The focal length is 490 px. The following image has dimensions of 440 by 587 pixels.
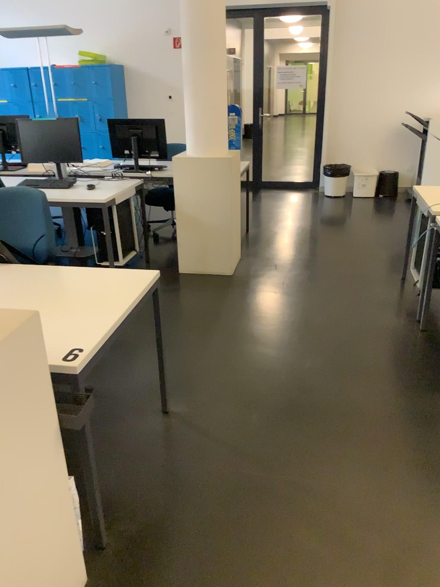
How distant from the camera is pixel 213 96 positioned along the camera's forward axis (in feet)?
12.2

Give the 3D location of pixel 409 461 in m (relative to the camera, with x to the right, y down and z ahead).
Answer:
(0.78, 0.69, 2.04)

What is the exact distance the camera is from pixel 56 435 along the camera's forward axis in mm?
1340

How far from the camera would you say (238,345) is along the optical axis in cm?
299

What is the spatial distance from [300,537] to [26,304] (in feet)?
4.21

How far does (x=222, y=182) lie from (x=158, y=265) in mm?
993

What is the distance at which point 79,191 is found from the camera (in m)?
3.79

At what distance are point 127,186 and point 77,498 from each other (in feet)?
8.95

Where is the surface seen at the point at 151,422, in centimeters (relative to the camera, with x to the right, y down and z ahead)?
(-32, 60, 232)

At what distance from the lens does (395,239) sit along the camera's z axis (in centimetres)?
485

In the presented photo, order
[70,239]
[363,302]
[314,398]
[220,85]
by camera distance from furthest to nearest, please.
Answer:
1. [70,239]
2. [220,85]
3. [363,302]
4. [314,398]

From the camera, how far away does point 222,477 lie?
1984 millimetres

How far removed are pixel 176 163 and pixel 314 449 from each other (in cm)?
254

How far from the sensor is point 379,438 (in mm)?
2179

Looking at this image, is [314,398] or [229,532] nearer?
[229,532]

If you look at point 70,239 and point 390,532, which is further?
point 70,239

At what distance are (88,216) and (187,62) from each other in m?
1.65

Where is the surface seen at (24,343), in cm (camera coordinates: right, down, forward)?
(-47, 12, 119)

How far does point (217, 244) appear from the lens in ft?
13.1

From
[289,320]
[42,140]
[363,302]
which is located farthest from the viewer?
[42,140]

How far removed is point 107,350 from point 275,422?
44.2 inches

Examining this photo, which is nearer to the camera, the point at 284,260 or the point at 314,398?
the point at 314,398

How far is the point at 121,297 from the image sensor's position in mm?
1859
